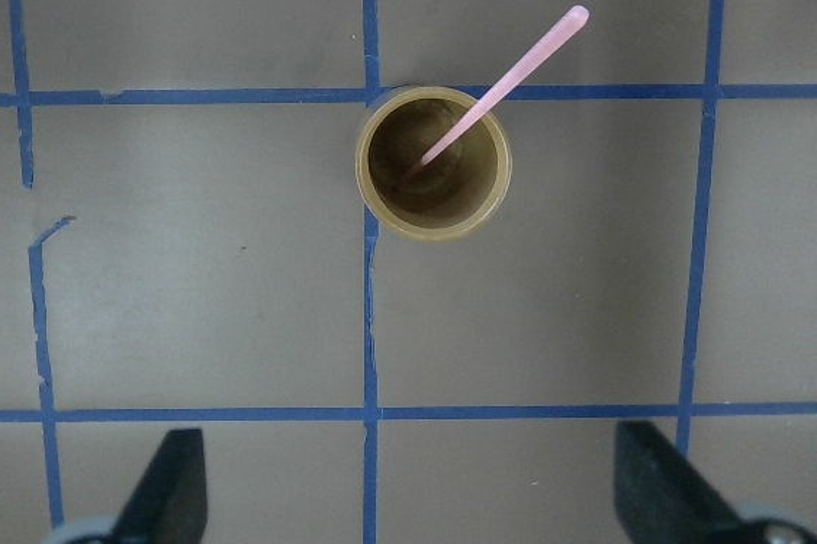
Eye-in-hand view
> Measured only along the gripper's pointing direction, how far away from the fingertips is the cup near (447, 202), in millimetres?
Approximately 272 mm.
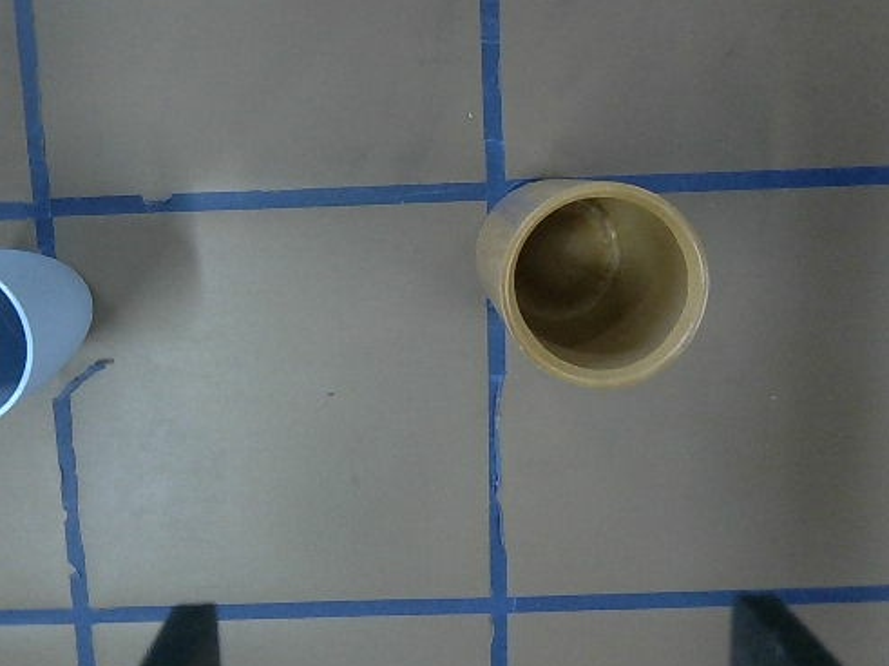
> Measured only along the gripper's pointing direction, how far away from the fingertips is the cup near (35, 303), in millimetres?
Approximately 221 mm.
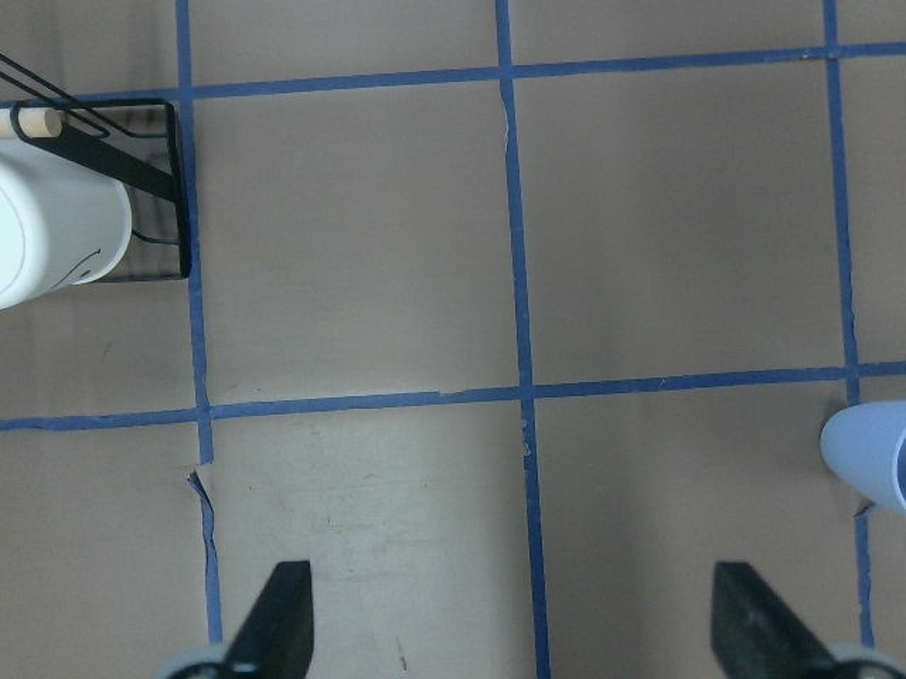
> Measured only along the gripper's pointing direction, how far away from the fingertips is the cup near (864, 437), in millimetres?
Approximately 262 mm.
